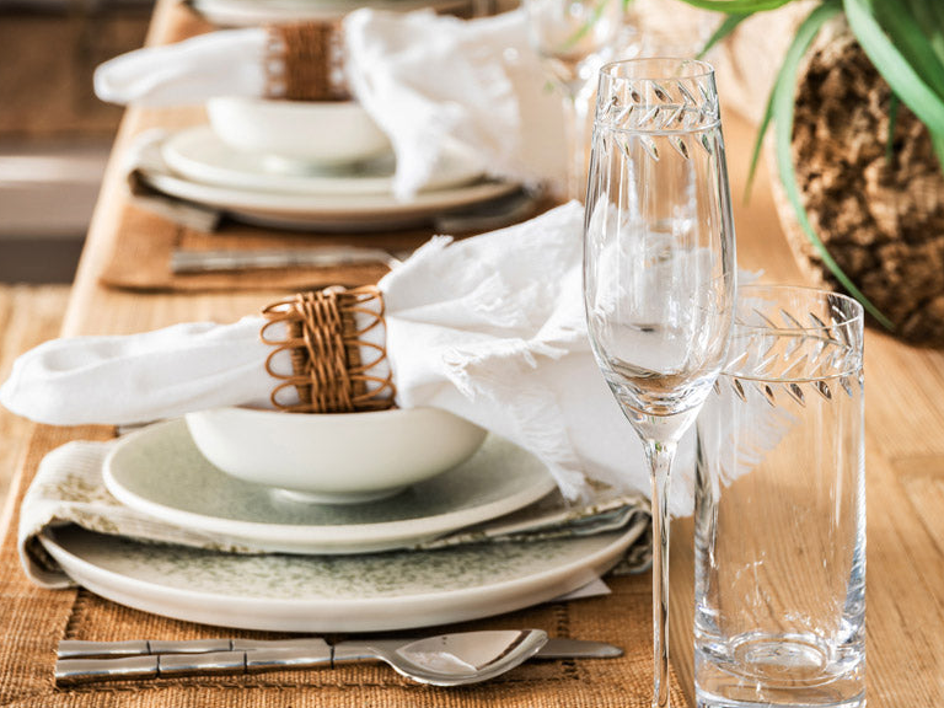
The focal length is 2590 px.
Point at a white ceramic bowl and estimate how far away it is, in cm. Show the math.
Pixel: (333, 448)
Opposite edges: (198, 448), (473, 450)
Span in the image = sqrt((473 - 198)^2 + (450 - 448)^2) = 275 px
Physical span ≈ 11.9 cm
Depth = focal length * physical span / span in the image = 2590 * 11.9 / 275 = 112.1 cm
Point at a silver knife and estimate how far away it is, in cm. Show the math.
Pixel: (246, 655)
Opposite edges: (59, 660), (615, 645)
Span in the image = sqrt((615 - 59)^2 + (660 - 645)^2) = 556 px
Physical span ≈ 22.7 cm
Depth = focal length * physical span / span in the image = 2590 * 22.7 / 556 = 105.7 cm
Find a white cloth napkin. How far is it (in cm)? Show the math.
Pixel: (438, 355)
Opposite edges: (10, 375), (590, 350)
Span in the image = sqrt((590 - 10)^2 + (375 - 350)^2) = 581 px
Physical span ≈ 25.4 cm
Depth = focal length * physical span / span in the image = 2590 * 25.4 / 581 = 113.2 cm
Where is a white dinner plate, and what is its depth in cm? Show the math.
Pixel: (334, 582)
Opposite edges: (69, 577), (625, 552)
Span in the image = sqrt((625 - 69)^2 + (577 - 552)^2) = 557 px
Physical span ≈ 23.6 cm
Depth = focal length * physical span / span in the image = 2590 * 23.6 / 557 = 109.7 cm
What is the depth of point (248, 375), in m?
1.113
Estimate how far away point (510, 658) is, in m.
1.053
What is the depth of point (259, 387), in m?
1.118
